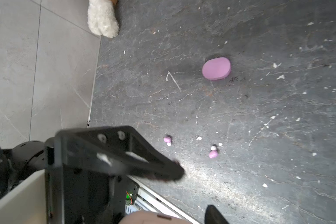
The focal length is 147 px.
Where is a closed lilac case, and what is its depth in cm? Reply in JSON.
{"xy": [217, 68], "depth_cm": 32.6}
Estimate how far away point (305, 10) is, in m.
0.263
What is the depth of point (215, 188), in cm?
35.8
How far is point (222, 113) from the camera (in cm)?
34.4
